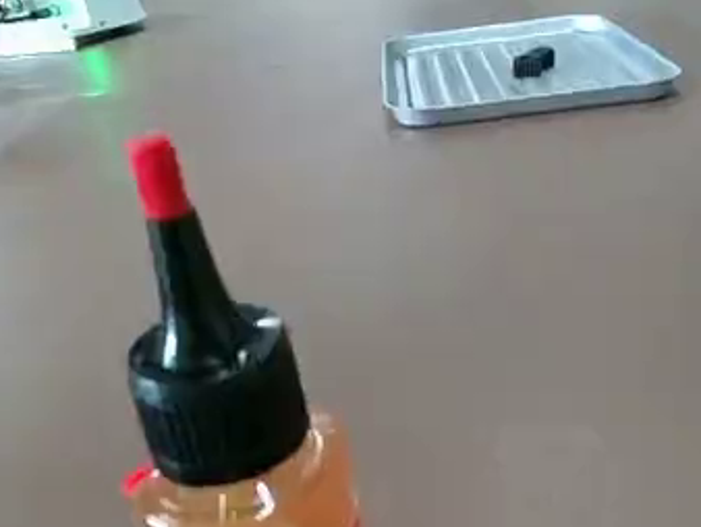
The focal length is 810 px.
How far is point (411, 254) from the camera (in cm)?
36.6
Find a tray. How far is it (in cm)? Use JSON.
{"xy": [449, 75], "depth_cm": 63.0}
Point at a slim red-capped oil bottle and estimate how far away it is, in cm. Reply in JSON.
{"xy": [247, 515], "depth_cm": 10.7}
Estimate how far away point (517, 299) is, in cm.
31.7
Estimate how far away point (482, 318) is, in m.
0.307
